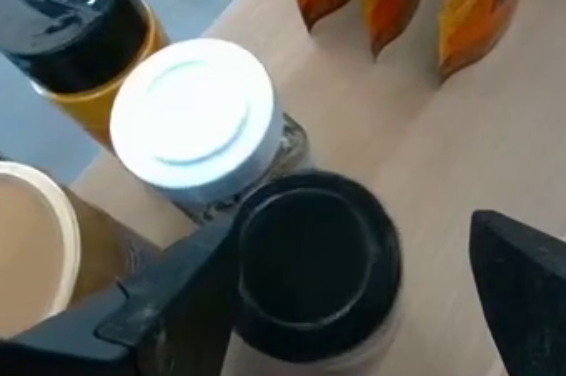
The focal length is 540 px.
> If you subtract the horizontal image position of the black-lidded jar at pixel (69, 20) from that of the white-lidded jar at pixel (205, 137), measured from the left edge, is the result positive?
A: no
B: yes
B
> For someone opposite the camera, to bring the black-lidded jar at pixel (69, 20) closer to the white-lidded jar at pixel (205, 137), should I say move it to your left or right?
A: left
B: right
A
